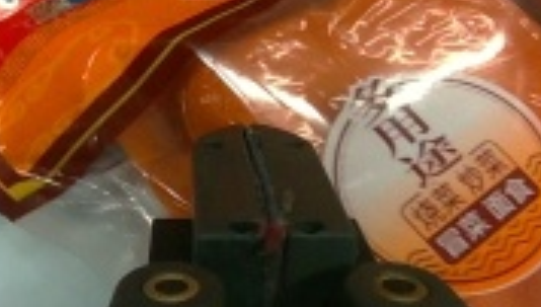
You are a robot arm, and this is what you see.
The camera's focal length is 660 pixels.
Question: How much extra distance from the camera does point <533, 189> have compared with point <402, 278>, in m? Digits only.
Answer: 0.027

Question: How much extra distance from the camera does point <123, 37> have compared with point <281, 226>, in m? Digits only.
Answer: 0.022

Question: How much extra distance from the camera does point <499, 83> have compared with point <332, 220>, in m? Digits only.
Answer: 0.026

